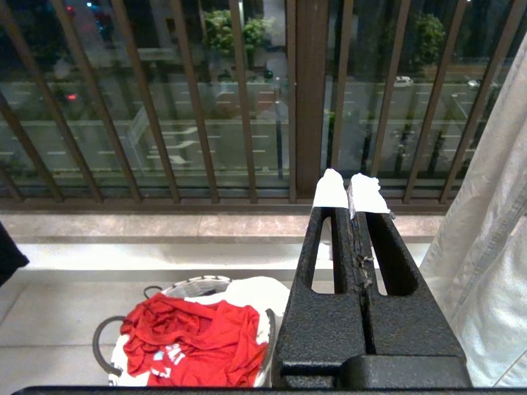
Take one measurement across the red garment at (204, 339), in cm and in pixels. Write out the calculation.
Real size ≈ 29.1 cm
Edges: (129, 339), (255, 340)
Size in pixels = √((255 - 129)² + (340 - 339)²) = 126 px
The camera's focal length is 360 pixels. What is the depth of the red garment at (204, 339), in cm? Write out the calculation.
Depth = focal length · real size / size in pixels = 360 · 29.1 / 126 = 83.1 cm
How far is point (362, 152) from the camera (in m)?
1.10
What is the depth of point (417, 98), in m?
0.97
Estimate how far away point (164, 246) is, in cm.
121.4
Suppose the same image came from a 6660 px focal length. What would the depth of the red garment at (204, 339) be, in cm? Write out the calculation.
Depth = focal length · real size / size in pixels = 6660 · 29.1 / 126 = 1538.1 cm
